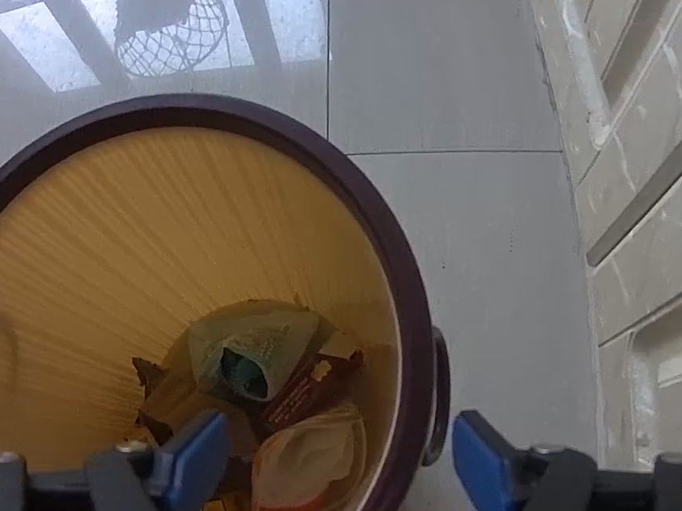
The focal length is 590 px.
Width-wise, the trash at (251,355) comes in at 8.9 cm.
